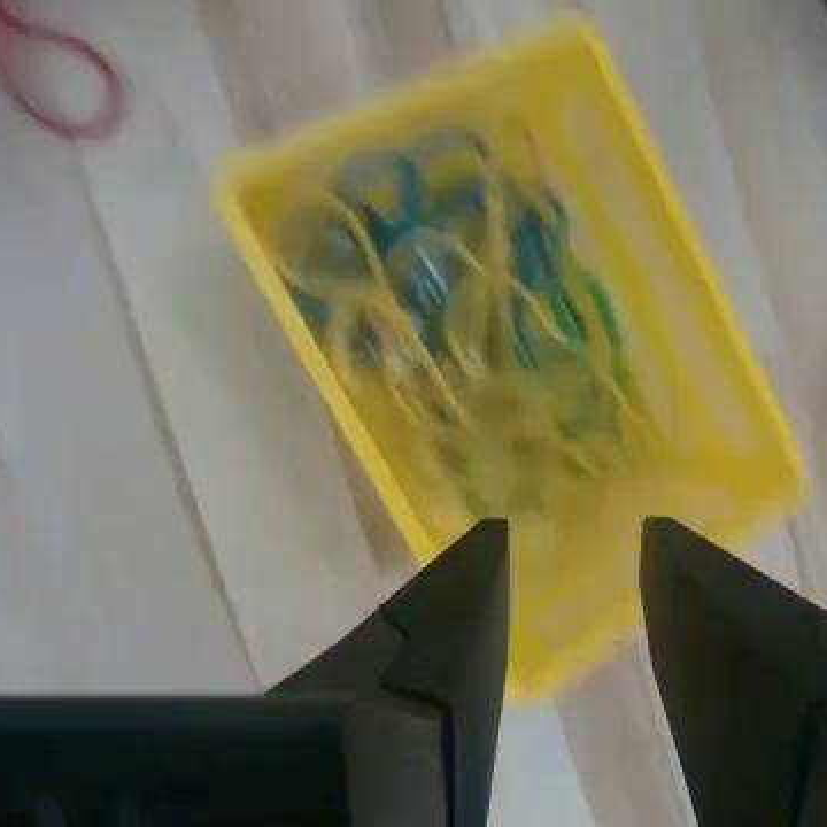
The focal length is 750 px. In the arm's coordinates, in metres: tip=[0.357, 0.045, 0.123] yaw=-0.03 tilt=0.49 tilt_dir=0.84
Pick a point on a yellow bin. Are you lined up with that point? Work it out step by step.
Yellow bin: at (715, 474)
Where the gripper would land: (403, 482)
Error right in the picture ≈ 0.097 m
Error up in the picture ≈ 0.002 m
Picture right, in the arm's axes = (cos(yaw), sin(yaw)) = (cos(-0.03), sin(-0.03)) = (1.000, -0.030)
Picture up, in the arm's axes = (-sin(yaw), cos(yaw)) = (0.030, 1.000)
Move = error right * picture right + error up * picture up = 0.097 * (1.000, -0.030) + 0.002 * (0.030, 1.000) = (0.097, -0.001) m
Target = tip + move = (0.357, 0.045) + (0.097, -0.001) = (0.454, 0.044) m
Length of the move = sqrt(0.097^2 + (-0.001)^2) = 0.097 m
Lined up (within 0.02 m)? 0.097 >= 0.02, so no
